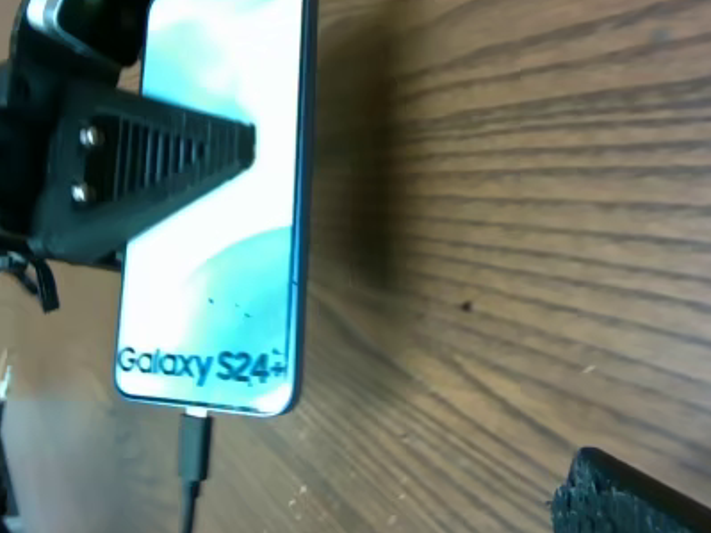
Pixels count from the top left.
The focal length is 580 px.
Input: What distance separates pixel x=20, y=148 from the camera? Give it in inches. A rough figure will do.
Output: about 8 in
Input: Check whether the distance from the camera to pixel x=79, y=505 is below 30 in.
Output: yes
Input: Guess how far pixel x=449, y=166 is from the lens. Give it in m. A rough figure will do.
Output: about 0.20 m
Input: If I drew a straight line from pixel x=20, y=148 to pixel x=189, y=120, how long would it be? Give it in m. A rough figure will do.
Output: about 0.07 m
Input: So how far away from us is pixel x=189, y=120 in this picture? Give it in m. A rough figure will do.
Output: about 0.19 m
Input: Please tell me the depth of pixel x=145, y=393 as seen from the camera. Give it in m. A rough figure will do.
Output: about 0.19 m
